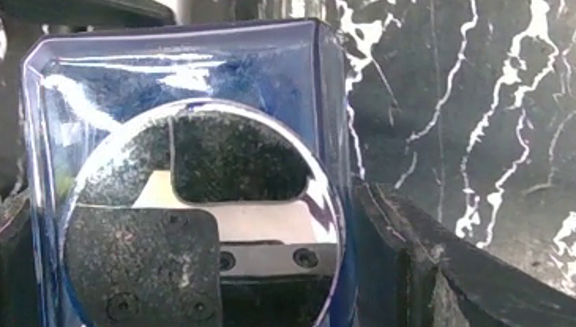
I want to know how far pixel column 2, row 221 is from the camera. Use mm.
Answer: Approximately 112mm
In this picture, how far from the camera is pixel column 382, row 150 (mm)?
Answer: Approximately 420mm
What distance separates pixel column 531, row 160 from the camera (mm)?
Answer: Approximately 379mm
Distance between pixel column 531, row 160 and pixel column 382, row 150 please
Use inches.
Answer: Approximately 3.4in
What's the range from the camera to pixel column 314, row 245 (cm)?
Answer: Approximately 11.4cm
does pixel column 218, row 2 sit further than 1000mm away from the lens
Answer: No
